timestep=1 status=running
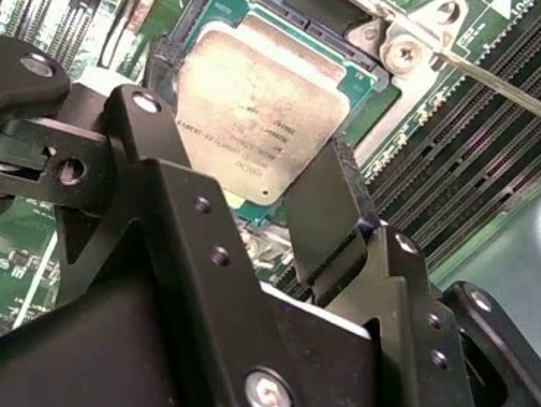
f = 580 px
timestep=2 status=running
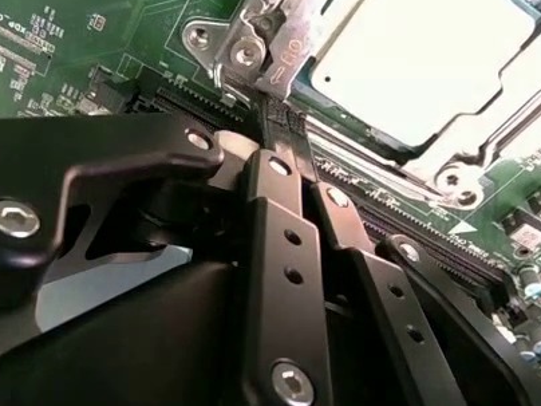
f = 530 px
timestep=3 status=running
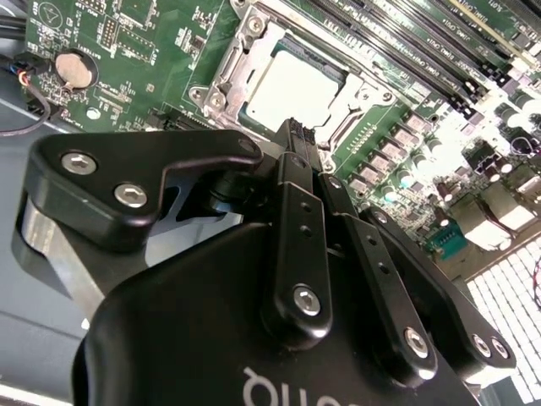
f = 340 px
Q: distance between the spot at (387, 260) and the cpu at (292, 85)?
12.1 cm
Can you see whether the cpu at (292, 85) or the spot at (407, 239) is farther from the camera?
the cpu at (292, 85)
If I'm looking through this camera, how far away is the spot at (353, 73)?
18.0 cm
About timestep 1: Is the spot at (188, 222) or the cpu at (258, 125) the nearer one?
the spot at (188, 222)
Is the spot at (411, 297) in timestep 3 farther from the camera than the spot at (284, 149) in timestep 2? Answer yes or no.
no
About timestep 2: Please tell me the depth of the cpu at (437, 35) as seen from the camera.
13.3 cm
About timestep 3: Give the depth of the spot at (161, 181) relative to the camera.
8.3 cm
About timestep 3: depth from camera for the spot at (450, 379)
8.0 cm
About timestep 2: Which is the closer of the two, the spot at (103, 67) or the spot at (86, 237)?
the spot at (86, 237)
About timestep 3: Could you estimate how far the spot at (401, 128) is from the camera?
19.6 cm
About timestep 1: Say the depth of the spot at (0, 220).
16.9 cm
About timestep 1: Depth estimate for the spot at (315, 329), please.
9.3 cm
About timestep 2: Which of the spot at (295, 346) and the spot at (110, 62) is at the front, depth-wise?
the spot at (295, 346)
